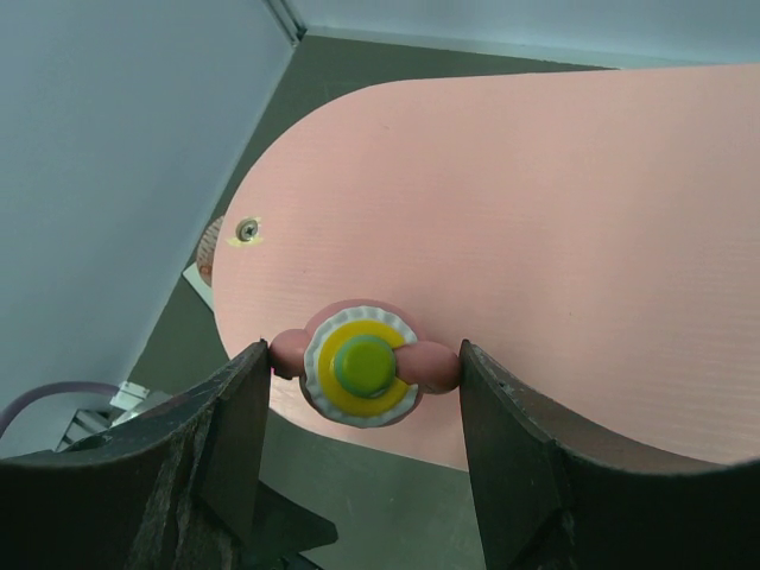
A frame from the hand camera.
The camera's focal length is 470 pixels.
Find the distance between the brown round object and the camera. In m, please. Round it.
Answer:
0.63 metres
